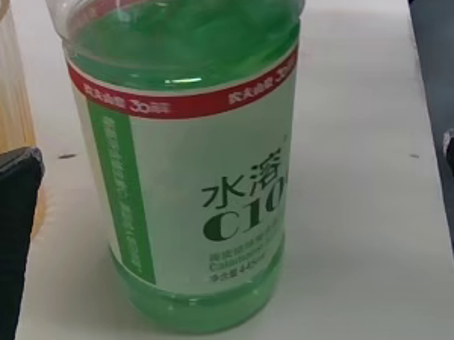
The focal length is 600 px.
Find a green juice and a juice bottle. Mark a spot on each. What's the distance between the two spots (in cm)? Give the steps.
Green juice: pixel (230, 40), depth ~ 14.0 cm
Juice bottle: pixel (191, 123), depth ~ 14.8 cm
Gap across the image ~ 2.2 cm
Depth gap = 14.8 - 14.0 = 0.8 cm
Total distance = sqrt(gap across the image**2 + depth gap**2) = sqrt(2.2**2 + 0.8**2) = 2.3 cm
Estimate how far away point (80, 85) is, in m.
0.156
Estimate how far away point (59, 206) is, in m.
0.250
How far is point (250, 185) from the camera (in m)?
0.166
